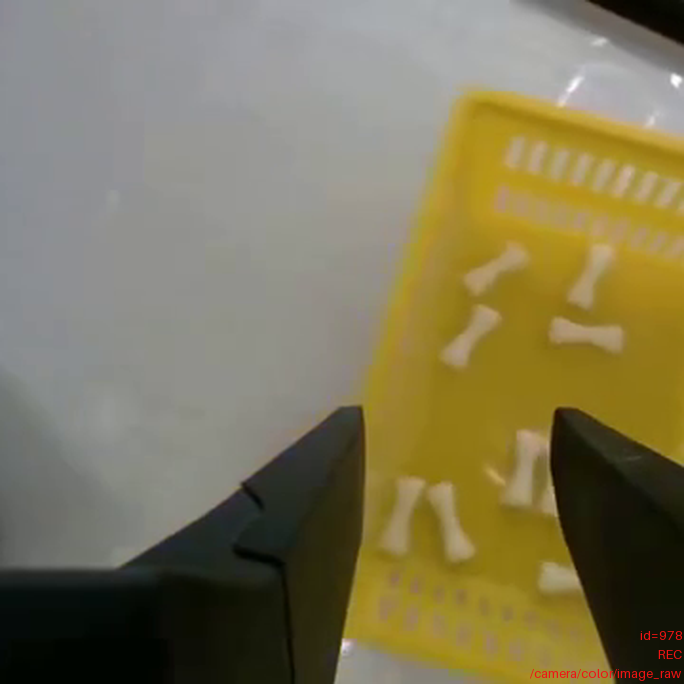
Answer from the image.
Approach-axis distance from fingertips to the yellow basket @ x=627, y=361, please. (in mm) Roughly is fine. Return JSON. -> {"estimate_mm": 101}
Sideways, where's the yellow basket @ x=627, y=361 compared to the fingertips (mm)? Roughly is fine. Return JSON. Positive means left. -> {"left_mm": -63}
